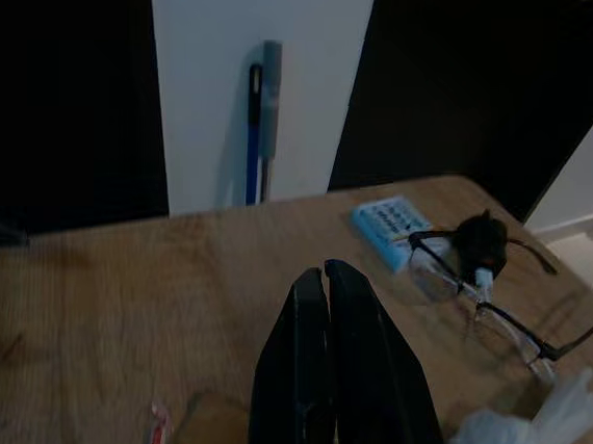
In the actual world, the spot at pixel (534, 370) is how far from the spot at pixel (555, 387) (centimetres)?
1.8 cm.
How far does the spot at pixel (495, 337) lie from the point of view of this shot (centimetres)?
34.1 cm.
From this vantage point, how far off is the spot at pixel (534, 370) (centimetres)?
31.8 cm.
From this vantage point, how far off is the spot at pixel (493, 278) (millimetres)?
357 mm.
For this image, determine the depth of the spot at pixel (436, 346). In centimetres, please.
33.2 cm.
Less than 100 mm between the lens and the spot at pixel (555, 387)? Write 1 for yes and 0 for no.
0
